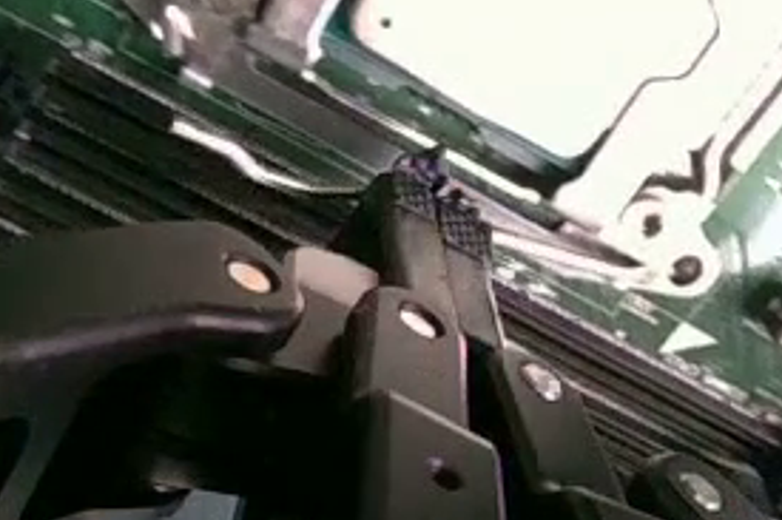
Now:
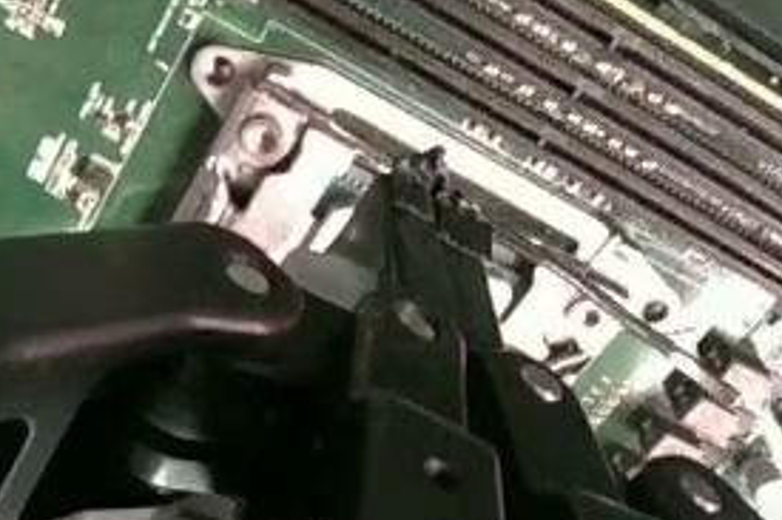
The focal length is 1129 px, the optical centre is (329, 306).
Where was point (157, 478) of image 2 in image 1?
moved
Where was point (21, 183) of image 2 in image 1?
out of view
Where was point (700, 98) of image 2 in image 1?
out of view
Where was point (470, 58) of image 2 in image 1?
out of view
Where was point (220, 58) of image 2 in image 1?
out of view
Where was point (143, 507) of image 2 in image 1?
on the gripper
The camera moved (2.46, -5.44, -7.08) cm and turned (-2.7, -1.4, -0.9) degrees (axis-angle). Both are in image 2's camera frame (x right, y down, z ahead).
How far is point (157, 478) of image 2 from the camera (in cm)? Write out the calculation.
Match in image 1: it moved, so can't triangulate
Estimated depth ≈ 10.8 cm
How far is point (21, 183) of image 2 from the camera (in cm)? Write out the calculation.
Match in image 1: out of view, so can't triangulate
Estimated depth ≈ 20.9 cm
